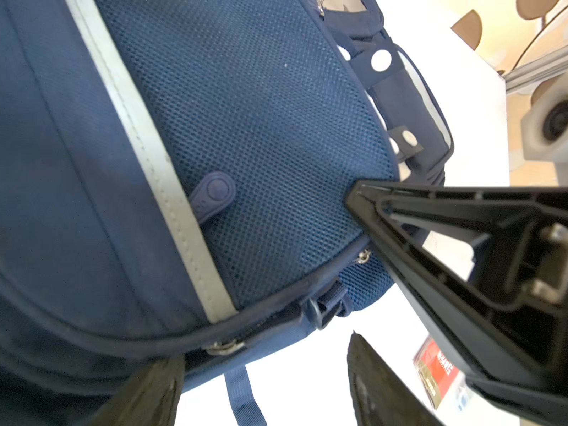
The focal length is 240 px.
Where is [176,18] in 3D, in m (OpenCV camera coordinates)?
(-0.048, -0.080, 0.101)

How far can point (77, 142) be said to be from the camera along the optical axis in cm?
7.9

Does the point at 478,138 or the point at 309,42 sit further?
the point at 478,138

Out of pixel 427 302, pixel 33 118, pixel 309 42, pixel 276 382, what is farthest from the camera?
pixel 276 382

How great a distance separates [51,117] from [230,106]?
0.064m

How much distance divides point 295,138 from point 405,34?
43.7 centimetres

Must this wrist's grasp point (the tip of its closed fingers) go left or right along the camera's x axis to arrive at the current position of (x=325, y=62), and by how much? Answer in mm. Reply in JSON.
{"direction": "right", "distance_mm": 28}

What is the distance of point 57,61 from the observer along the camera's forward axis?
79 mm

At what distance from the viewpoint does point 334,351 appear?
0.277 meters

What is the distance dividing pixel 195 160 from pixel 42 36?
0.067 m

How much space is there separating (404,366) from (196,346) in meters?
0.348

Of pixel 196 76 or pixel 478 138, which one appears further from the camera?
pixel 478 138

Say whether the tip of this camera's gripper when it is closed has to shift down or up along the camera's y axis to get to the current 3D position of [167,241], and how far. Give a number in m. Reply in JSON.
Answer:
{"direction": "up", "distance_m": 0.040}

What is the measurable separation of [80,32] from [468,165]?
56.8 centimetres

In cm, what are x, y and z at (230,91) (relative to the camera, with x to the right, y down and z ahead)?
(-2.3, -5.0, 10.2)

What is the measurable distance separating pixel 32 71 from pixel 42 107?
13 mm

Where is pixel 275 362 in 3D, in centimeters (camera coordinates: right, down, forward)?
(-1.0, 14.0, 23.9)

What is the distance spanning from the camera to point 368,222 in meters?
0.112

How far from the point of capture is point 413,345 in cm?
34.5

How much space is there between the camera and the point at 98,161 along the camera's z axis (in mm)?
81

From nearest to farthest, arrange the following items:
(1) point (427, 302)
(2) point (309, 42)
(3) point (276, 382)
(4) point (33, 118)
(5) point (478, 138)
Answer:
(4) point (33, 118)
(1) point (427, 302)
(2) point (309, 42)
(3) point (276, 382)
(5) point (478, 138)

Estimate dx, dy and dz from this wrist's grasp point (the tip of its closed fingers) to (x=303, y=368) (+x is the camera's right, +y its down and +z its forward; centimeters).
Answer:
(2.6, 10.4, 15.9)

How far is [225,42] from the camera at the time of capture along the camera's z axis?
0.110 metres

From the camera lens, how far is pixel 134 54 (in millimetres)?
90

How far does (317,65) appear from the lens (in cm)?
12.2

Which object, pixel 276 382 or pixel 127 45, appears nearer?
pixel 127 45

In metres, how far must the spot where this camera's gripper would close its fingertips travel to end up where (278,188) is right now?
0.061
